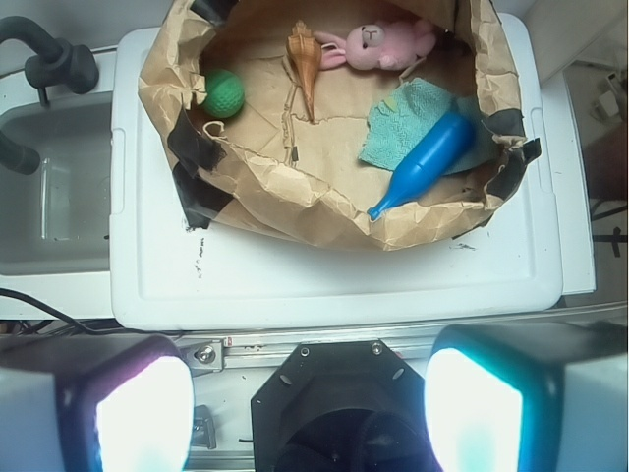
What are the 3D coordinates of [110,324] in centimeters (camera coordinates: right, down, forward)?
(-18.5, 8.2, 31.0)

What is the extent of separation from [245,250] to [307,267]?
58 mm

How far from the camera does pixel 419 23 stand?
261 millimetres

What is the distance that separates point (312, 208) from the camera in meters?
0.183

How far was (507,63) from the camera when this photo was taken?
190 millimetres

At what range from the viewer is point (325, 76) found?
0.292 meters

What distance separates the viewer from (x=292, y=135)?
288 millimetres

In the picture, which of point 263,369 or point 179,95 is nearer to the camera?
point 179,95

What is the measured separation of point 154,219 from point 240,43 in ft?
0.593

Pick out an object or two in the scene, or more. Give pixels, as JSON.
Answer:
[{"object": "shell", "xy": [306, 61]}, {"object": "white lid", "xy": [324, 276]}, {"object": "sink", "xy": [49, 187]}]

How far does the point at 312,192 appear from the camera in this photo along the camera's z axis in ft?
0.589

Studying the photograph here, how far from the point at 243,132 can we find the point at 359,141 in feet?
0.341

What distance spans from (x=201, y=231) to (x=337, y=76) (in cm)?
18.9

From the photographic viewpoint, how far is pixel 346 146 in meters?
0.288

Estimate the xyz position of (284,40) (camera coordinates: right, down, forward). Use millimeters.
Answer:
(-13, -183, 289)

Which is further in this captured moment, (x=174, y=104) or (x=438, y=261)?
(x=438, y=261)

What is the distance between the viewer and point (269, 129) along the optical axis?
0.289 meters
